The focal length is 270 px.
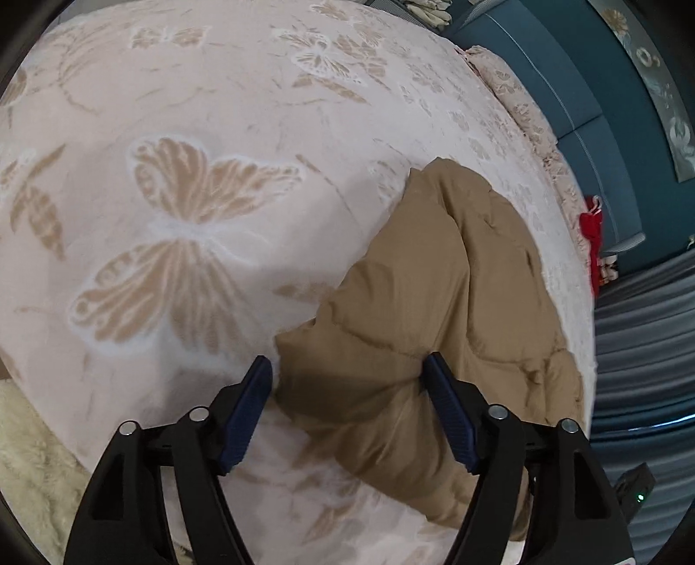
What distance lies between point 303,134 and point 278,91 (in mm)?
47

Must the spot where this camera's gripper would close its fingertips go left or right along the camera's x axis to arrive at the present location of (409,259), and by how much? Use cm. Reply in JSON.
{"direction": "right", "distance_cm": 3.1}

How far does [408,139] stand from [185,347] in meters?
0.27

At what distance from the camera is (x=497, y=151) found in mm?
461

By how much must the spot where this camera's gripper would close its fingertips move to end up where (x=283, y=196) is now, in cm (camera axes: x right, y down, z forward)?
(-3.5, -8.7, 0.8)

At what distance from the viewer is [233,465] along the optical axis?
64 millimetres

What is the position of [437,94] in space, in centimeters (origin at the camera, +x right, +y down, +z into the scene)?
(15.0, -33.7, 35.2)

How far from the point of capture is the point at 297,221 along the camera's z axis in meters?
0.14

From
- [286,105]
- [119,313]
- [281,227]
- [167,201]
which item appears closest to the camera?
[119,313]

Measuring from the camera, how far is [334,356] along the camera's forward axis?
11.2cm

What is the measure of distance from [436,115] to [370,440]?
1.298ft

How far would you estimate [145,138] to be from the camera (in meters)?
0.09

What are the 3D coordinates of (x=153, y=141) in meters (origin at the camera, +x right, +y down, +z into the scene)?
(-0.102, -0.079, 0.096)

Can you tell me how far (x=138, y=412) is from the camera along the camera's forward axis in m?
0.07

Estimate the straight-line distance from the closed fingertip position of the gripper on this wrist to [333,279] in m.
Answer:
0.05

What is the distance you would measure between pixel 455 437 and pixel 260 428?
0.08m

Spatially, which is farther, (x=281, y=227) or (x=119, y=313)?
(x=281, y=227)

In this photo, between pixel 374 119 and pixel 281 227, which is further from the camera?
pixel 374 119

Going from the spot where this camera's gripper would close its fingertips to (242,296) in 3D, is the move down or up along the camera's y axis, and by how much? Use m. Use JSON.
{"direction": "up", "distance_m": 0.033}

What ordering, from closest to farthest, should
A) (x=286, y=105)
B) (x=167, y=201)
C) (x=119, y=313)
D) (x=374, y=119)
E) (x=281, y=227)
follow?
(x=119, y=313)
(x=167, y=201)
(x=281, y=227)
(x=286, y=105)
(x=374, y=119)

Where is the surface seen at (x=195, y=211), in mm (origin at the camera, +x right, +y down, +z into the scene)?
(-71, -38, 107)

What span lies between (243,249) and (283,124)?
0.318ft

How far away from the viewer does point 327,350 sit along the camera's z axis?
0.11 metres

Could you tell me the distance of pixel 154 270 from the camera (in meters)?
0.09

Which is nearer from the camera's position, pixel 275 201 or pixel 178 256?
pixel 178 256

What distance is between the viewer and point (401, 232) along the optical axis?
0.14 meters

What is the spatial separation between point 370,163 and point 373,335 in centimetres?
14.2
